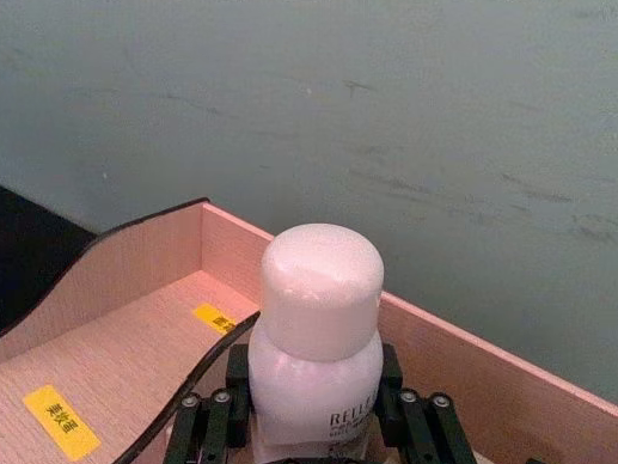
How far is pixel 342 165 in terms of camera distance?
33.6cm

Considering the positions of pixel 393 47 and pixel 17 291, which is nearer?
pixel 393 47

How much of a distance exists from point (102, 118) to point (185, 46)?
0.145 metres

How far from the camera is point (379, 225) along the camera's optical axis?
339mm

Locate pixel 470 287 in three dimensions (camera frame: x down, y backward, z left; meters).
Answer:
(0.037, -0.321, -0.108)

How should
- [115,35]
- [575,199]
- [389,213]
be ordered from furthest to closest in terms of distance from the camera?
1. [115,35]
2. [389,213]
3. [575,199]

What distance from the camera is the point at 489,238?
0.301 metres

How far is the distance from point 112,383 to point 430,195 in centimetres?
22.0

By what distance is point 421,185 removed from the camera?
312 millimetres

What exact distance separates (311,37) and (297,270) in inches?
9.32

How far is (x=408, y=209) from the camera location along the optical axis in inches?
12.71

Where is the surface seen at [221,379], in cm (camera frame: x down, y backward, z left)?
(6.8, -21.9, 4.1)

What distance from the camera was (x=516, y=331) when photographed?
0.316 metres

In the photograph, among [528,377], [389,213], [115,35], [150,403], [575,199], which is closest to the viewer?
[528,377]

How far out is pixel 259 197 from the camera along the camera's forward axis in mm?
388

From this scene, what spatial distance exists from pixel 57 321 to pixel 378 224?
0.215m

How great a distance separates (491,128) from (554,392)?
146mm

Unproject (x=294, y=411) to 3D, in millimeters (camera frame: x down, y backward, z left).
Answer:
(50, -133, 4)

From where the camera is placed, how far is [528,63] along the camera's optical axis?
0.831 ft

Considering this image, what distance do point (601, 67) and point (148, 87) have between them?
1.116ft

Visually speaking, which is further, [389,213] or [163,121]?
[163,121]

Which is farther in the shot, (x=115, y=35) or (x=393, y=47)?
(x=115, y=35)

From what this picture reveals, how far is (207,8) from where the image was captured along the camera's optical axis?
13.61 inches
